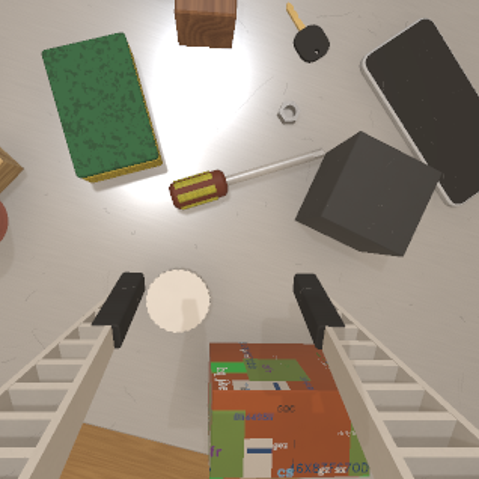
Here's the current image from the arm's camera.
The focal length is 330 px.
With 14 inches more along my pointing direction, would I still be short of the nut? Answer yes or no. no
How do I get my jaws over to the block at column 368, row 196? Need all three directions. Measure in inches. right: 3.9 inches; up: 0.7 inches; forward: 3.3 inches
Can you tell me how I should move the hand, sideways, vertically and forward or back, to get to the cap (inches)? left: 1.3 inches; down: 2.7 inches; forward: 3.7 inches
